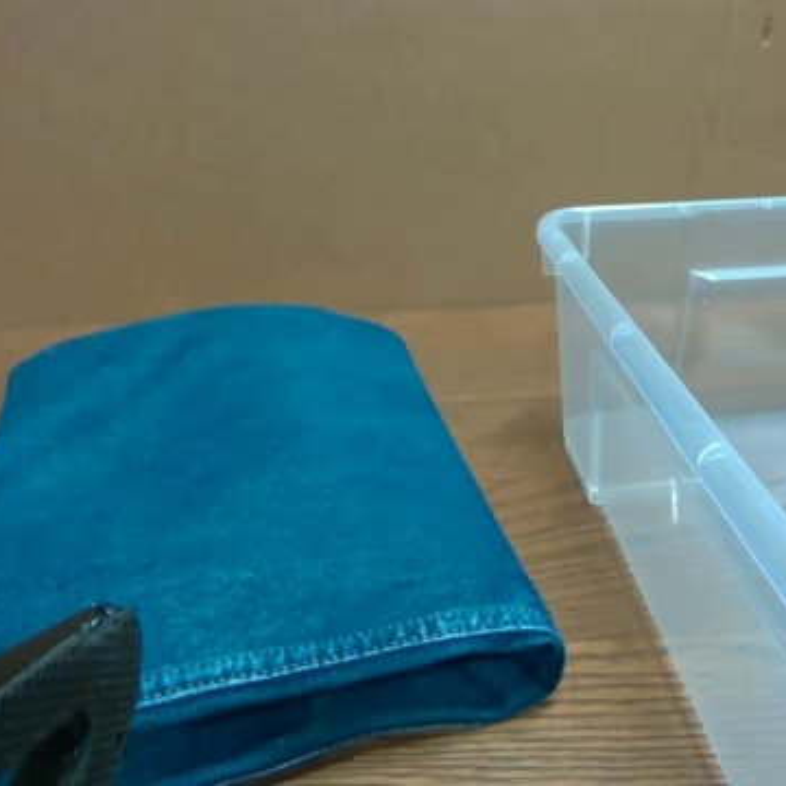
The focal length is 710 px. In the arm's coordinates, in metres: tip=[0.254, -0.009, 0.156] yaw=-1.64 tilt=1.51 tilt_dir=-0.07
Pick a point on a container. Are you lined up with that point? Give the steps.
Container: pixel (784, 326)
Where the gripper would land, going straight down: below the picture
Offset right in the picture: about 0.183 m
Offset up in the picture: about 0.322 m
Picture right, in the arm's axes = (cos(yaw), sin(yaw)) = (cos(-1.64), sin(-1.64)) = (-0.069, -0.998)
Picture up, in the arm's axes = (-sin(yaw), cos(yaw)) = (0.998, -0.069)
Move = offset right * picture right + offset up * picture up = 0.183 * (-0.069, -0.998) + 0.322 * (0.998, -0.069) = (0.309, -0.205) m
Target = tip + move = (0.254, -0.009) + (0.309, -0.205) = (0.563, -0.214) m
Length of the move = sqrt(0.309^2 + (-0.205)^2) = 0.371 m
Lined up (within 0.02 m)? 0.371 >= 0.02, so no
